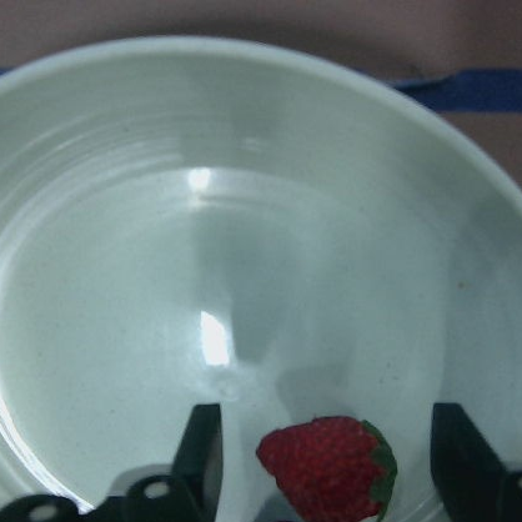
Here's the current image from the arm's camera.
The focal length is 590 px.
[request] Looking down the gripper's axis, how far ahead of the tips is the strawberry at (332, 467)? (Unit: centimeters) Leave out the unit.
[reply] 0.5
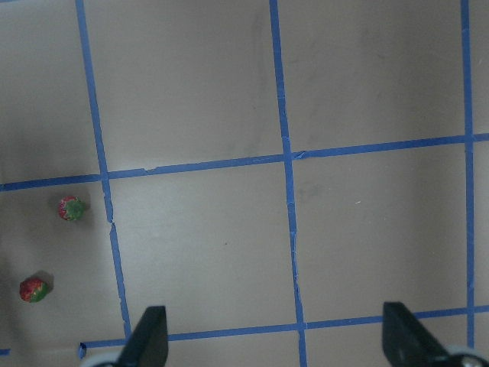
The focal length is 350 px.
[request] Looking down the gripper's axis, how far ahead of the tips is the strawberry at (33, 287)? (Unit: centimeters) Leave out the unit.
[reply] 29.8
